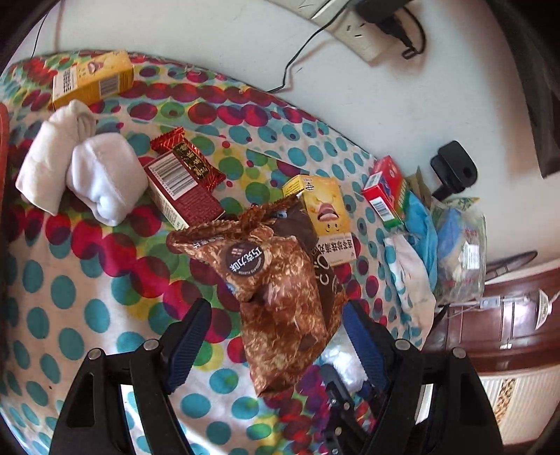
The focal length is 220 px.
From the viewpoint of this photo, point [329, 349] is 17.5 centimeters away.
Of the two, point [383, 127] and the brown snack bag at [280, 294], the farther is point [383, 127].
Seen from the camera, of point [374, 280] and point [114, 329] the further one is point [374, 280].
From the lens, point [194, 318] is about 8.6 centimeters away.
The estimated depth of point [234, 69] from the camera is 20.2 centimeters.
